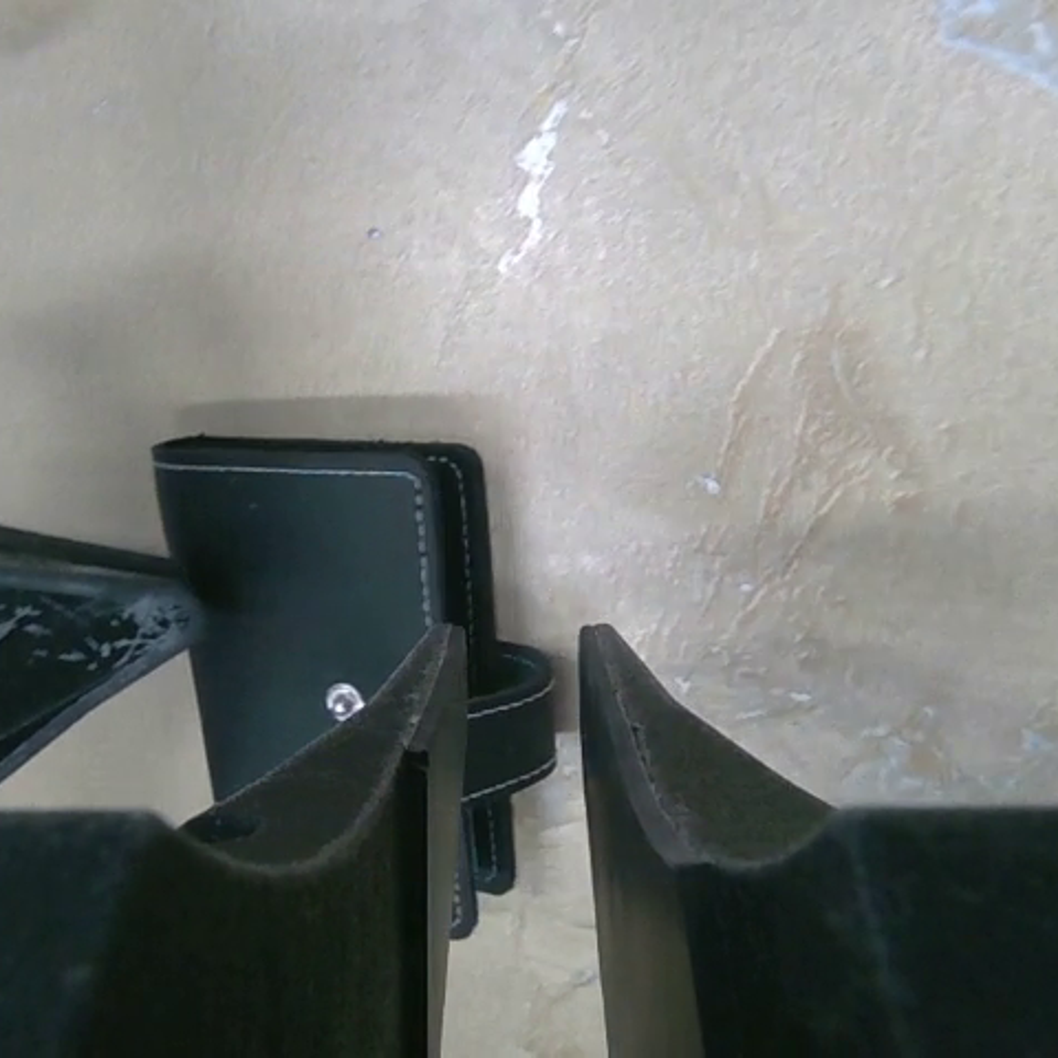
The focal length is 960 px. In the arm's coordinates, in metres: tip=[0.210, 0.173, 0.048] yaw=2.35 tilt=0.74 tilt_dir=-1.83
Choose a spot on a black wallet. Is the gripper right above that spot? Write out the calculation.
Black wallet: at (329, 530)
Going straight down, the gripper lands at: (610, 572)
Offset right in the image ≈ -0.052 m
Offset up in the image ≈ 0.007 m
Image right, in the arm's axes = (cos(yaw), sin(yaw)) = (cos(2.35), sin(2.35)) = (-0.703, 0.711)
Image up, in the arm's axes = (-sin(yaw), cos(yaw)) = (-0.711, -0.703)
Move = offset right × image right + offset up × image up = -0.052 × (-0.703, 0.711) + 0.007 × (-0.711, -0.703) = (0.032, -0.042) m
Target = tip + move = (0.210, 0.173) + (0.032, -0.042) = (0.242, 0.131) m
Length of the move = √(0.032² + (-0.042)²) = 0.053 m
Lined up (within 0.02 m)? 0.053 ≥ 0.02, so no
